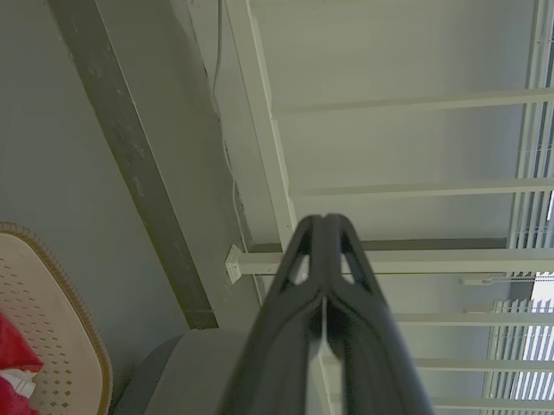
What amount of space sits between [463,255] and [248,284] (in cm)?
56.7

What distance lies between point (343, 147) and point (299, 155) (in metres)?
0.114

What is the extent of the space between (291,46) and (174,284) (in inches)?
22.88

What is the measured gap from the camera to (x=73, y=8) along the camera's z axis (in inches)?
25.37

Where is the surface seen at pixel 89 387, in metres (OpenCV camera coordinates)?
(-0.220, 0.212, 0.527)

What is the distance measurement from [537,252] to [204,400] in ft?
2.524

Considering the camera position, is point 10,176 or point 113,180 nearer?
point 10,176

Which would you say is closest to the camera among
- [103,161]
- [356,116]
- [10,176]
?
[10,176]

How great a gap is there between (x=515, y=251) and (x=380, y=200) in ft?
1.133

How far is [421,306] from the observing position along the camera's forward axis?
48.53 inches

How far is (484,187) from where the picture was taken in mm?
837

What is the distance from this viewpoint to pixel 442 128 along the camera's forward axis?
99.3 cm

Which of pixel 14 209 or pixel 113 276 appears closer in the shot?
pixel 14 209

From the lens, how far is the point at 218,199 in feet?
3.401

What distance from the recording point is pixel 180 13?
2.927 ft

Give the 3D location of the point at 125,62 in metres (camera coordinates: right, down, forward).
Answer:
(-0.238, -0.230, 0.703)

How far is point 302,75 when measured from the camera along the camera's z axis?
101.1cm

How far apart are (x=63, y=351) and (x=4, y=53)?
382 mm

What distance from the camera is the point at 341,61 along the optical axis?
0.975 metres

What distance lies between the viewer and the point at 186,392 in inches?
26.41

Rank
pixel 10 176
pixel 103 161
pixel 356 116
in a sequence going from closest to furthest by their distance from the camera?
pixel 10 176
pixel 103 161
pixel 356 116

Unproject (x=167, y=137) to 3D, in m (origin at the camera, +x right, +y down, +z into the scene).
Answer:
(-0.200, -0.130, 0.821)
